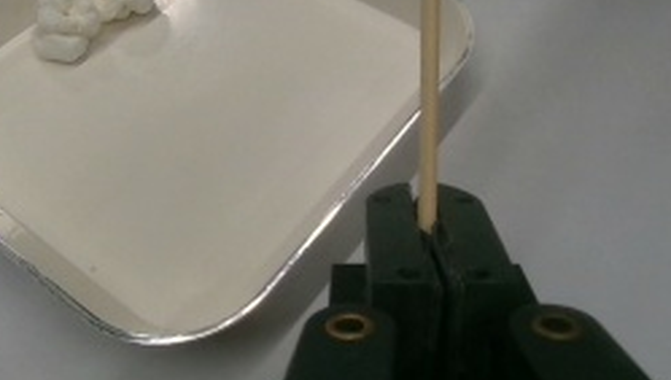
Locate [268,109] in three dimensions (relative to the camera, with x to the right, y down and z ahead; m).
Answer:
(-0.022, -0.026, 0.193)

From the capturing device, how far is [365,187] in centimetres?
16.8

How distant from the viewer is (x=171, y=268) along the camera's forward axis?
16.4 cm

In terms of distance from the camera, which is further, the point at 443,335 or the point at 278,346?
the point at 278,346

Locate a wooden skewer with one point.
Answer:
(429, 52)

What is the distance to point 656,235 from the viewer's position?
0.166m

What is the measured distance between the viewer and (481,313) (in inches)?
2.90

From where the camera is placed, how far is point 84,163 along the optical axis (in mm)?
184

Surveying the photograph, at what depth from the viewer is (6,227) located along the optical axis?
16.8 cm

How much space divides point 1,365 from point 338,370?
0.415ft

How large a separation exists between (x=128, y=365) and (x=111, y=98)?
0.297ft

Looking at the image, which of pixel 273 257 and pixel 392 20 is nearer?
pixel 273 257

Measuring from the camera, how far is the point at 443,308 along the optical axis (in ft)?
0.257

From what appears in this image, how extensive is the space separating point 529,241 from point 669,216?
4.4 cm

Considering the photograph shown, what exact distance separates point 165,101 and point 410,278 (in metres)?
0.141

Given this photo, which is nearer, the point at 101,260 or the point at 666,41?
the point at 101,260

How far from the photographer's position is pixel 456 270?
0.257 ft

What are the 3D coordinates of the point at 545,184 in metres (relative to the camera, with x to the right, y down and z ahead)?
(0.065, -0.002, 0.177)
